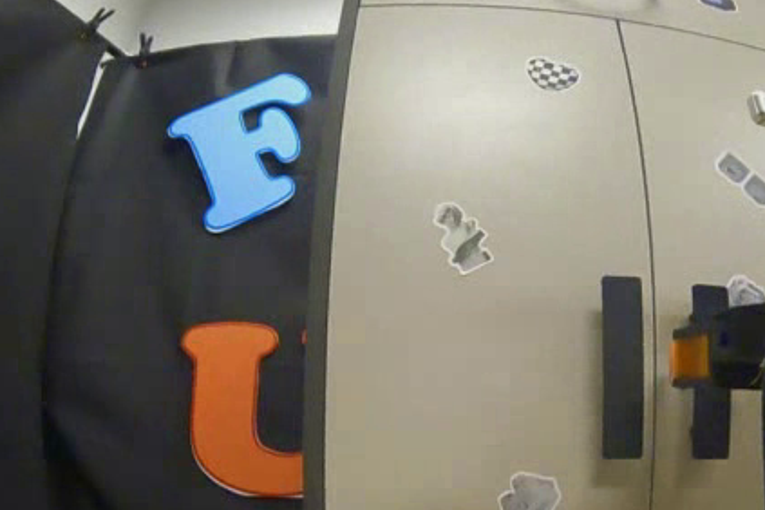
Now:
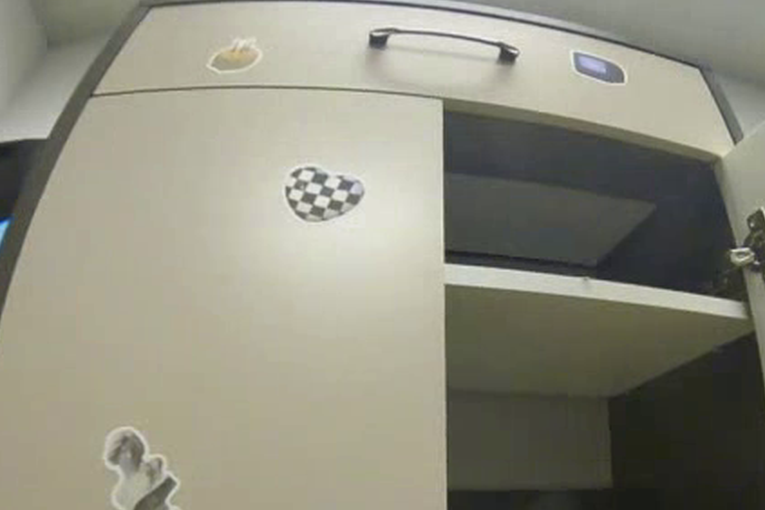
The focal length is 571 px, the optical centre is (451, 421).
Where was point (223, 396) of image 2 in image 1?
[511, 188]
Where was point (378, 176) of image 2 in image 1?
[584, 68]
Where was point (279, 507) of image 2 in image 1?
[550, 250]
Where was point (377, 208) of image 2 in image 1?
[587, 88]
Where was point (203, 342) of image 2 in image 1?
[494, 159]
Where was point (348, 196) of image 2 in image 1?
[568, 80]
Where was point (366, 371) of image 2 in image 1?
[595, 178]
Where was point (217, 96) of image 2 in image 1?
[462, 13]
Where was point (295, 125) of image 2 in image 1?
[523, 34]
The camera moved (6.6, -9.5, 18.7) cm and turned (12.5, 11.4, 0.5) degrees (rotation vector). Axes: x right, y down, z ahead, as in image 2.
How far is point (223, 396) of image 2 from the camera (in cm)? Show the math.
Match in image 1: (511, 188)
Lens distortion: too large to triangulate
Depth ≈ 24.7 cm
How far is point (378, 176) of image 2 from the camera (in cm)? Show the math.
Match in image 1: (584, 68)
Lens distortion: too large to triangulate
Depth ≈ 29.1 cm
